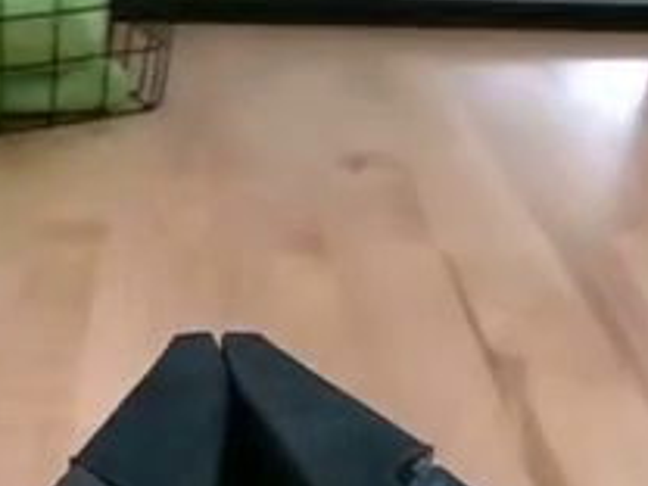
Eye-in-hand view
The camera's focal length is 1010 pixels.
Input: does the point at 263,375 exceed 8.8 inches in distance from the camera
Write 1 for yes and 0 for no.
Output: 0
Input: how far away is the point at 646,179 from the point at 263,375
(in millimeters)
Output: 459 millimeters
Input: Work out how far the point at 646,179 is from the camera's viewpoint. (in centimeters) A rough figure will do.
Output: 52 centimeters
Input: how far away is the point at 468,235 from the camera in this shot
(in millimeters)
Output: 457 millimeters
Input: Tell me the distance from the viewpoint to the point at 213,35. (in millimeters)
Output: 679 millimeters
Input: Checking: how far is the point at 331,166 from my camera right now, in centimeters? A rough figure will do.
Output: 51 centimeters
